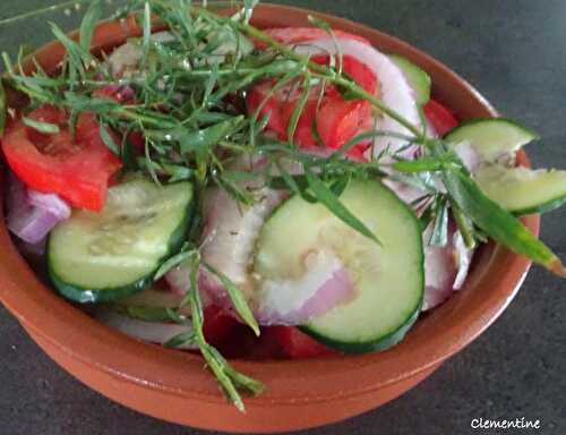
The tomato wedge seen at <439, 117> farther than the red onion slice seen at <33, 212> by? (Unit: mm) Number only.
53
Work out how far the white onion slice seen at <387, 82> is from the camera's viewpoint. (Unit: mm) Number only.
360
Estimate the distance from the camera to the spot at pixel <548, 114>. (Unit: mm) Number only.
502
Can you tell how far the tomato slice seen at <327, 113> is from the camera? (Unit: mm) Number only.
332
